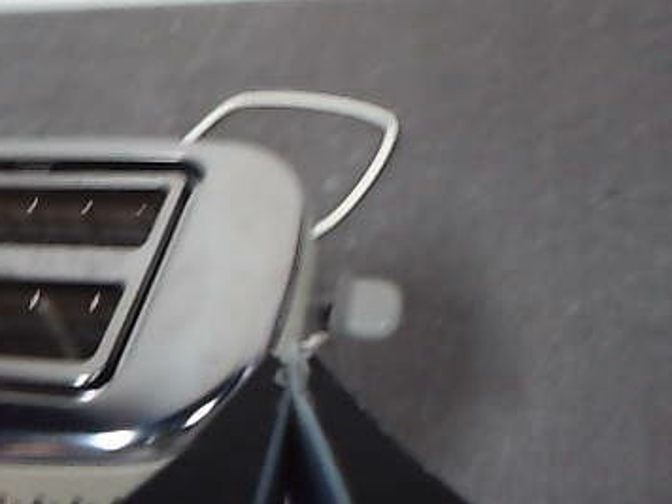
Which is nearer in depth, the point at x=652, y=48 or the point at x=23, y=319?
Pretty sure it's the point at x=23, y=319.

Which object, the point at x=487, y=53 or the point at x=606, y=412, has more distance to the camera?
My answer is the point at x=487, y=53.

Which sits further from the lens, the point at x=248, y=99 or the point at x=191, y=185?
The point at x=248, y=99, I'd say.

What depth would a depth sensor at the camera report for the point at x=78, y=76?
The depth is 775 mm.

